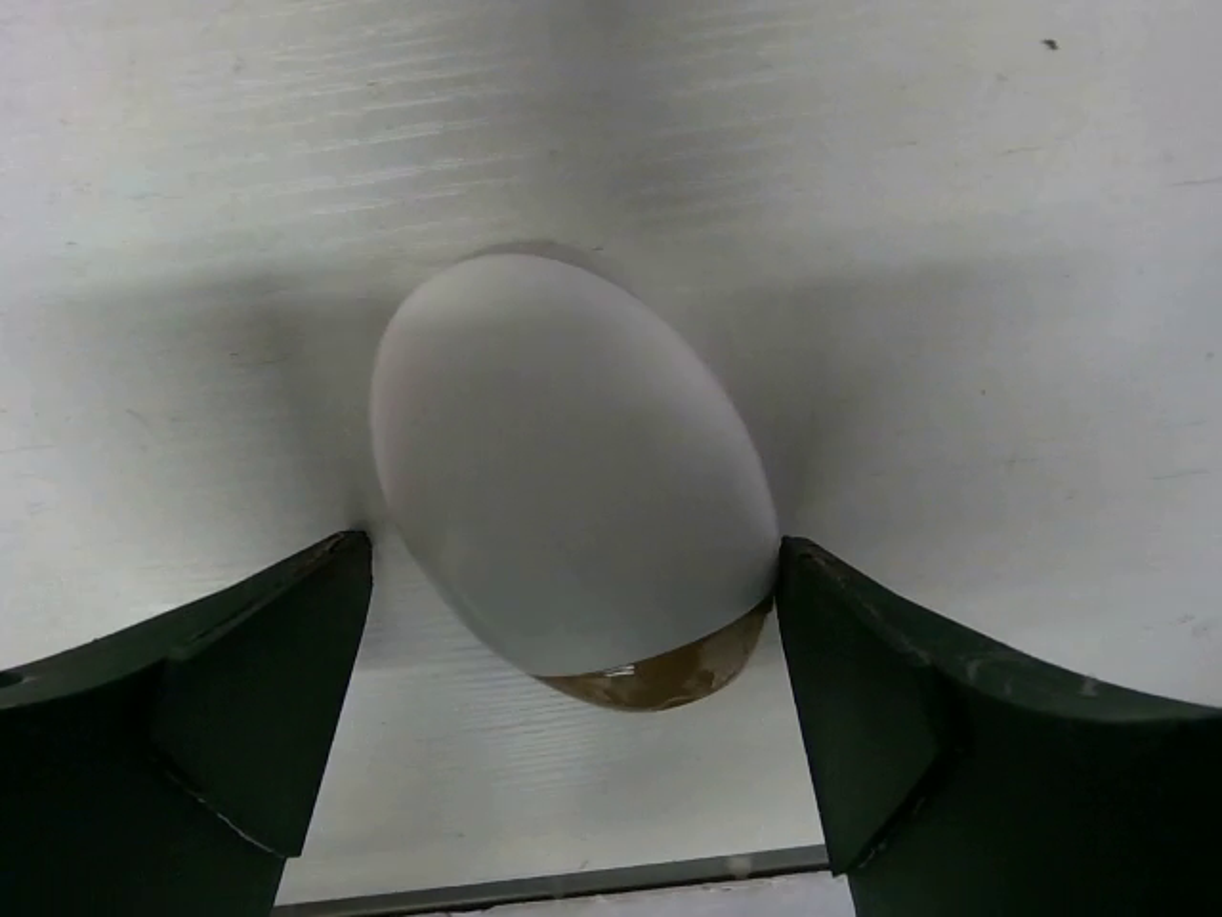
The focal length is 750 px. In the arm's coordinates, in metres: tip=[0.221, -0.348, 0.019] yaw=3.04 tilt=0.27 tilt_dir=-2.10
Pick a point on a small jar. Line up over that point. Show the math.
Small jar: pixel (573, 486)
Going straight down, the gripper lands at: (569, 550)
Offset right in the image ~ 0.001 m
Offset up in the image ~ 0.022 m
Image right, in the arm's axes = (cos(yaw), sin(yaw)) = (cos(3.04), sin(3.04)) = (-0.995, 0.101)
Image up, in the arm's axes = (-sin(yaw), cos(yaw)) = (-0.101, -0.995)
Move = offset right * image right + offset up * image up = 0.001 * (-0.995, 0.101) + 0.022 * (-0.101, -0.995) = (-0.003, -0.022) m
New position = tip + move = (0.221, -0.348) + (-0.003, -0.022) = (0.218, -0.370) m
Distance to move = sqrt((-0.003)**2 + (-0.022)**2) = 0.022 m
Already lined up (within 0.02 m)? 0.022 >= 0.02, so no
